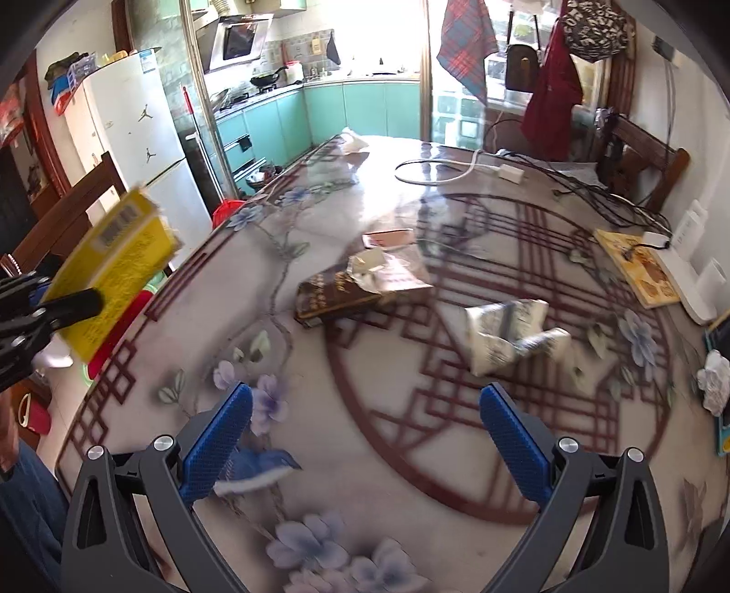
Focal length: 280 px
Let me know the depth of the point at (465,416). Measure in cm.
19.2 centimeters
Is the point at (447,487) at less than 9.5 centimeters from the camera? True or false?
false
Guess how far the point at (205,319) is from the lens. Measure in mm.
272 millimeters
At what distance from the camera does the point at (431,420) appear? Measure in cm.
19.3 centimeters
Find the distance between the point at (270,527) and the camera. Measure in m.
0.147 meters
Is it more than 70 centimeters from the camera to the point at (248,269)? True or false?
false
